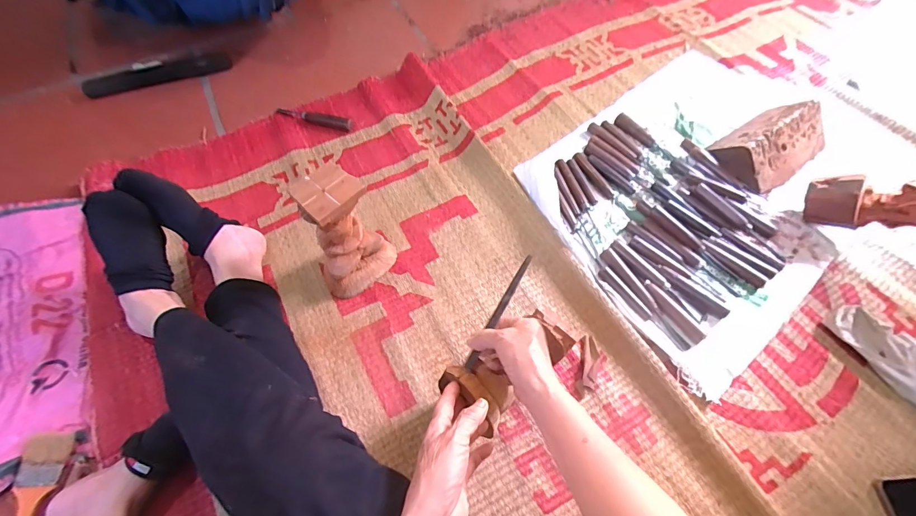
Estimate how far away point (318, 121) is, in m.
0.83
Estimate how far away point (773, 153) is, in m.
0.72
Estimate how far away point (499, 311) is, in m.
0.49
